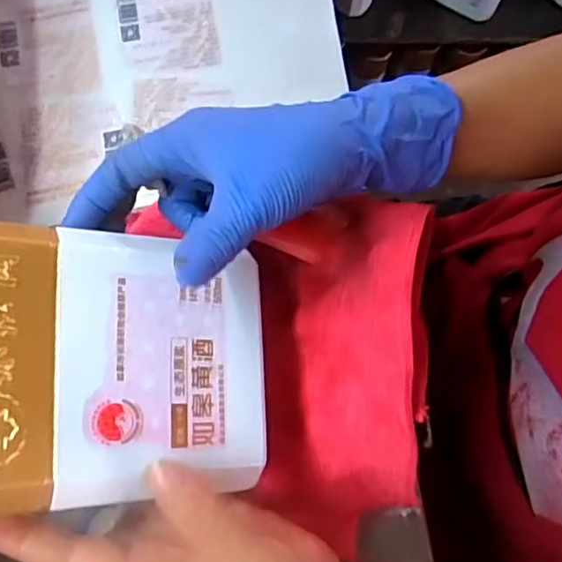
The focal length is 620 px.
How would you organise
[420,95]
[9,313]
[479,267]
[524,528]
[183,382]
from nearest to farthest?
1. [9,313]
2. [183,382]
3. [420,95]
4. [524,528]
5. [479,267]

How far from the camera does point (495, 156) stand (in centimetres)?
34.1

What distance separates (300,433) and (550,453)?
15.6 cm

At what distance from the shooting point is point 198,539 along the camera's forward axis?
22.4cm

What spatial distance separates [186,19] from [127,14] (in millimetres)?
42

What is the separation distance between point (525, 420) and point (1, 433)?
0.987 ft

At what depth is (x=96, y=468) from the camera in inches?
9.21

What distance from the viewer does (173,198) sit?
0.998ft

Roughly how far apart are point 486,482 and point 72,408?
309mm

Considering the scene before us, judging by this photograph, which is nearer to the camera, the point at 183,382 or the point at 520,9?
the point at 183,382

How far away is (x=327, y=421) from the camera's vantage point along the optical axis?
0.987ft

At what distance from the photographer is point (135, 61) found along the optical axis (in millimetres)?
430

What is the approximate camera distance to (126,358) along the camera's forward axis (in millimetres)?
246

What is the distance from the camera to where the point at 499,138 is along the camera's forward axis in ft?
1.10

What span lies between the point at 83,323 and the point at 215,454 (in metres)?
0.08

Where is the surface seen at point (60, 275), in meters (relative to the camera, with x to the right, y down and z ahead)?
(-0.086, -0.002, 0.240)

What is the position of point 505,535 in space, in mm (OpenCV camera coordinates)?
(151, 172, 419)

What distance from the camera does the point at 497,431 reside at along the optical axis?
1.416 ft

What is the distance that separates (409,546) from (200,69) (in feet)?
1.07

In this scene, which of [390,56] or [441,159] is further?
[390,56]

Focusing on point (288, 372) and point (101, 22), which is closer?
point (288, 372)

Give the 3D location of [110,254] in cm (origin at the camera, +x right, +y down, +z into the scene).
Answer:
(-7.0, -1.1, 25.3)

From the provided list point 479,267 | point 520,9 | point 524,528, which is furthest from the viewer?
point 520,9
